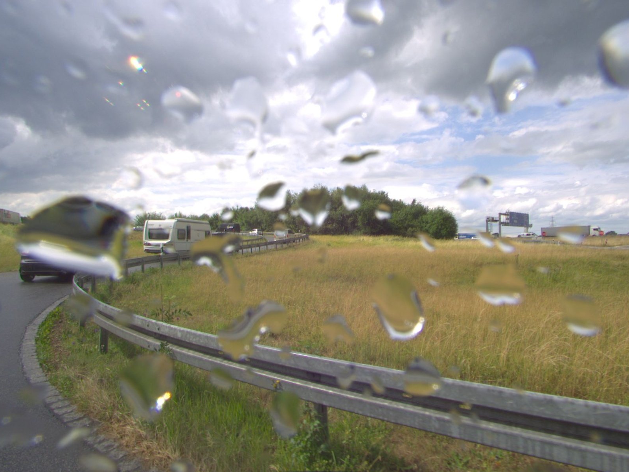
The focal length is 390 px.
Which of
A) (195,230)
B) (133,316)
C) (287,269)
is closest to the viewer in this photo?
(133,316)

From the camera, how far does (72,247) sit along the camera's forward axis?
14.3 m

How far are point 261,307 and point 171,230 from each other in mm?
17852

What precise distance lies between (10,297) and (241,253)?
20.0m

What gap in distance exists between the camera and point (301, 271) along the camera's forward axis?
19755 millimetres

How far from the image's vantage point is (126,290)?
1157 cm

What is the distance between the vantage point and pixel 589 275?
1952 centimetres

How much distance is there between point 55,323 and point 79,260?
26.4 ft

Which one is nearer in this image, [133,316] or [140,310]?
[133,316]

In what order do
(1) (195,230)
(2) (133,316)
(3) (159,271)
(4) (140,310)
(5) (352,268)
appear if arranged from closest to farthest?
1. (2) (133,316)
2. (4) (140,310)
3. (3) (159,271)
4. (5) (352,268)
5. (1) (195,230)

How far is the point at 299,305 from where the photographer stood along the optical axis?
9417 mm

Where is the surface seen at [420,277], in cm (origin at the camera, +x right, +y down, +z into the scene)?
(561, 214, 2031)

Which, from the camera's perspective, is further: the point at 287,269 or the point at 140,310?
the point at 287,269

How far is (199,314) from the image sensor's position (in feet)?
28.6

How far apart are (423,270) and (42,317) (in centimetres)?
1836

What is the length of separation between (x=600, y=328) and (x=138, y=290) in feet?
37.5

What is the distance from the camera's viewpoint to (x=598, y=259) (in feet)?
80.8

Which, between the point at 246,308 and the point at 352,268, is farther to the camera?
the point at 352,268

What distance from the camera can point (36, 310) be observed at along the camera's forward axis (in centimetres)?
861

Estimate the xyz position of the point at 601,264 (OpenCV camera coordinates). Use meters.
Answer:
(16.92, 1.64, 22.56)

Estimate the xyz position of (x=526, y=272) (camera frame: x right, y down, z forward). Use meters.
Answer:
(11.94, 1.97, 21.53)

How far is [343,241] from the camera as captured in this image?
6091 cm

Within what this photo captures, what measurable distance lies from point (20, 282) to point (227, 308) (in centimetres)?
912
